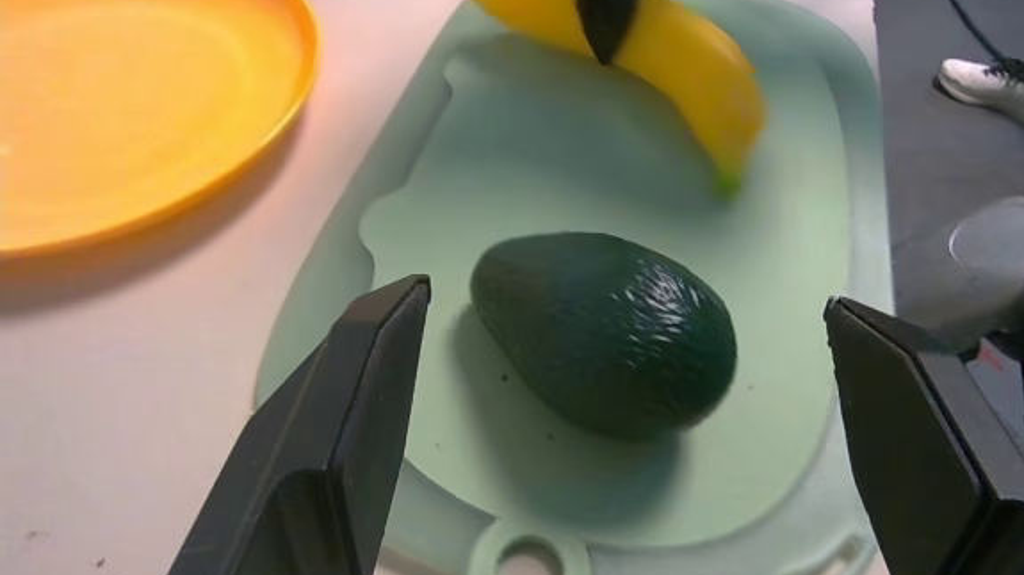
the avocado breadth - 2.0 inches
